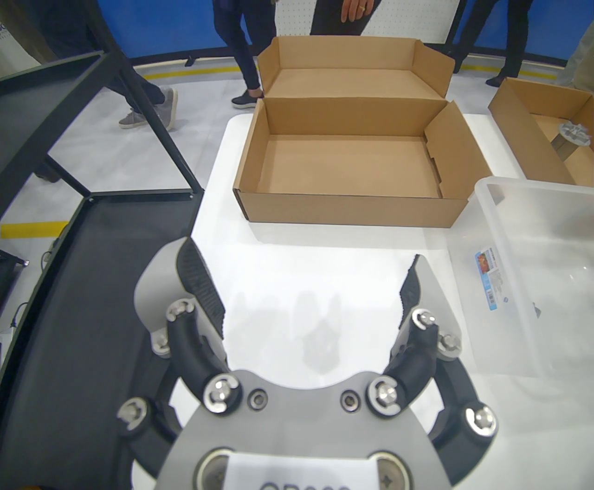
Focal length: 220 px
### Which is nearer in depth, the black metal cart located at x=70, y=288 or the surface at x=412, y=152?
The surface at x=412, y=152.

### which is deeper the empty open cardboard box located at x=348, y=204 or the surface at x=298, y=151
The surface at x=298, y=151.

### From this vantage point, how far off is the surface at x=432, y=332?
8 cm.

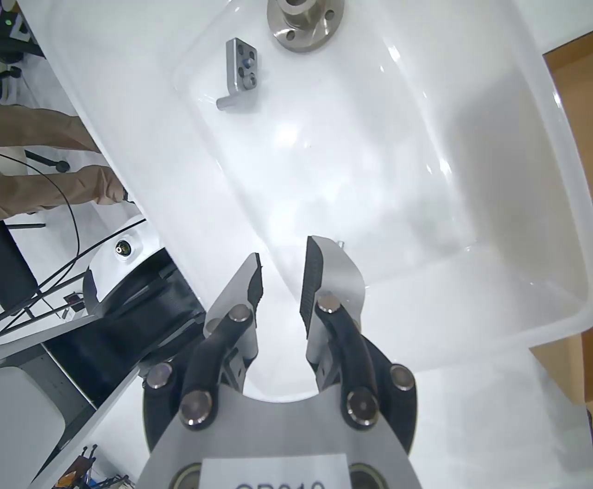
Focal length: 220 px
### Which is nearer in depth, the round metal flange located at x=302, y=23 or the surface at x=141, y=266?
The round metal flange located at x=302, y=23.

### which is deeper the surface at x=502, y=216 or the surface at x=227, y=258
The surface at x=227, y=258.

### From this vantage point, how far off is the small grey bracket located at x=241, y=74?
17 cm.

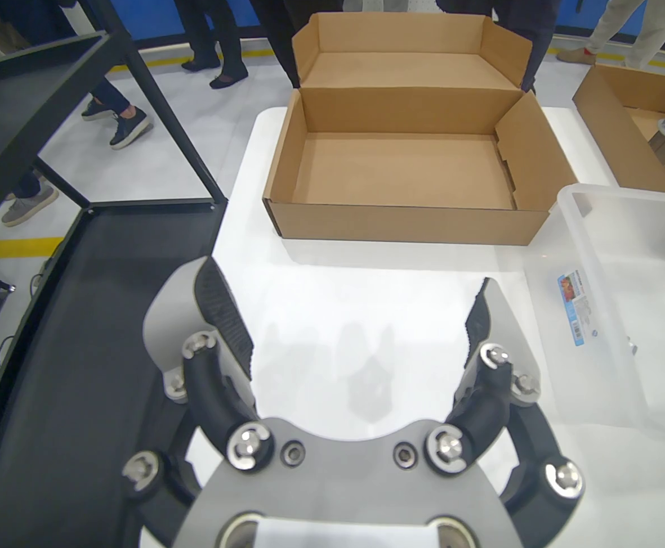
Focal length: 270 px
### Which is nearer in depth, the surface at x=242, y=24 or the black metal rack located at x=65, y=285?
The black metal rack located at x=65, y=285.

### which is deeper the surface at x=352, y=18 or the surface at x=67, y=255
The surface at x=67, y=255.

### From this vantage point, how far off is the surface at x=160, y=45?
176 cm.

